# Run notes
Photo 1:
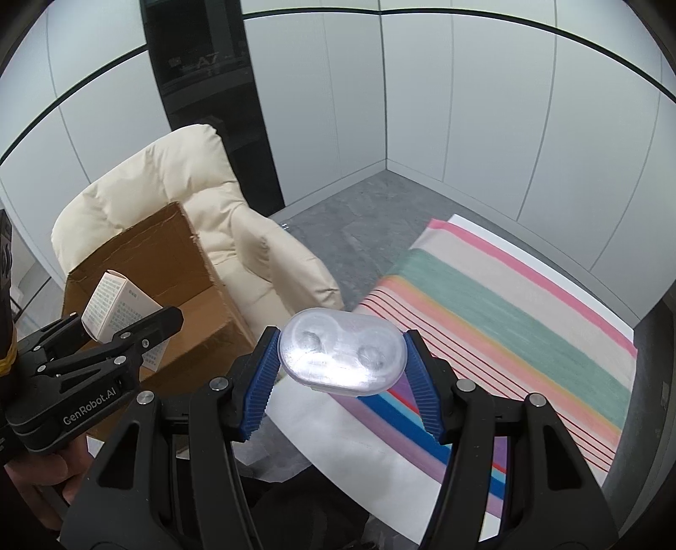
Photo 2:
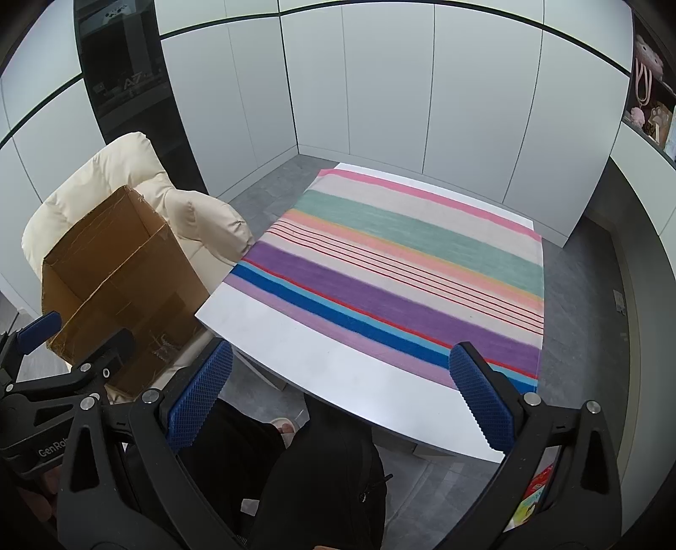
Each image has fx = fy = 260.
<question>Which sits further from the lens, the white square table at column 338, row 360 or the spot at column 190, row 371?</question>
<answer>The white square table at column 338, row 360</answer>
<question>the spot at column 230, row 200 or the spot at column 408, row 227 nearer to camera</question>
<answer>The spot at column 408, row 227</answer>
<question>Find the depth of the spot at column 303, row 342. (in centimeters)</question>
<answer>37.0 cm</answer>
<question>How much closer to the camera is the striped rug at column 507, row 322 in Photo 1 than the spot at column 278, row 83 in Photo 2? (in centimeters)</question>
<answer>90.7 cm</answer>
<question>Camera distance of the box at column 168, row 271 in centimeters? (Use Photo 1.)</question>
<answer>43.9 cm</answer>
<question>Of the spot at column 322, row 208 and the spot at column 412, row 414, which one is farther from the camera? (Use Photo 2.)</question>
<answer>The spot at column 322, row 208</answer>
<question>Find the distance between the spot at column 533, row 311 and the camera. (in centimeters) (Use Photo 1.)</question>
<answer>36.1 cm</answer>
